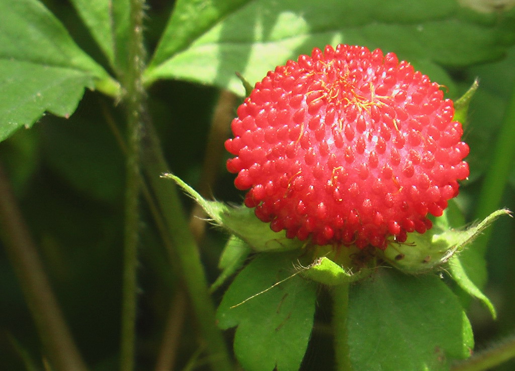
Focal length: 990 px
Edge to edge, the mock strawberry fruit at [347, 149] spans 12 mm.
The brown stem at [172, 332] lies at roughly 66 mm from the camera.
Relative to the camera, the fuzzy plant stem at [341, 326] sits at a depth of 50 mm.
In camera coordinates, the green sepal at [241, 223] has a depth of 50 mm.
